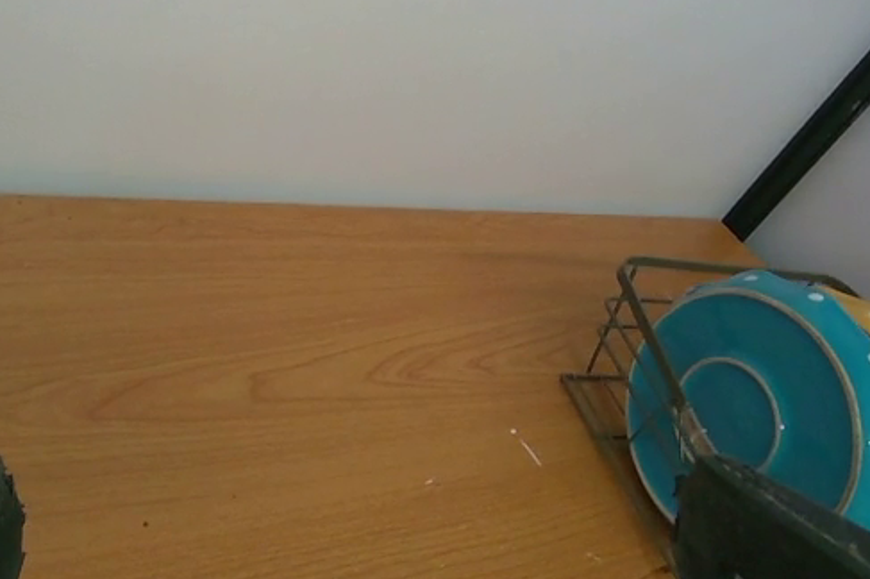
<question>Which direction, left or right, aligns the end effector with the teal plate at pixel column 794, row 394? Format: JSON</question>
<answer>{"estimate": "right"}</answer>
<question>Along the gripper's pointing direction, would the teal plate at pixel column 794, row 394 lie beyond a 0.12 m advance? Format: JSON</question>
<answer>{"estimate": true}</answer>
